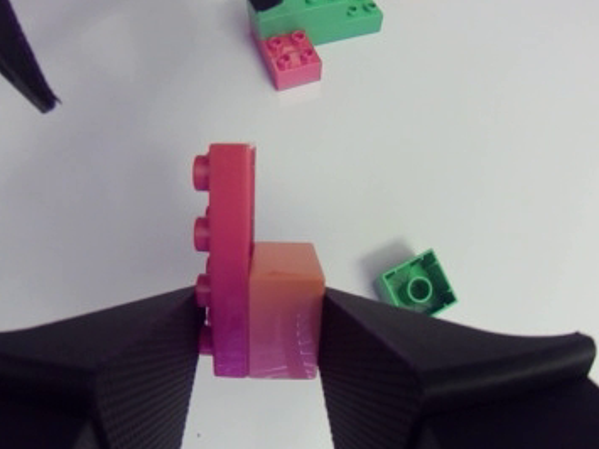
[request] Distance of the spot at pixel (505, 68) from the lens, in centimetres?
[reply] In camera coordinates, the spot at pixel (505, 68) has a depth of 25.9 cm.
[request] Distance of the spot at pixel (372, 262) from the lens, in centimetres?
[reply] In camera coordinates, the spot at pixel (372, 262) has a depth of 21.1 cm.
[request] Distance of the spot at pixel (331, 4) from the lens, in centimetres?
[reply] In camera coordinates, the spot at pixel (331, 4) has a depth of 22.5 cm.
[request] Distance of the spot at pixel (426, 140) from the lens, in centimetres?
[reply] In camera coordinates, the spot at pixel (426, 140) has a depth of 23.6 cm.
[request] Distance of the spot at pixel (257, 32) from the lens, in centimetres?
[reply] In camera coordinates, the spot at pixel (257, 32) has a depth of 23.8 cm.
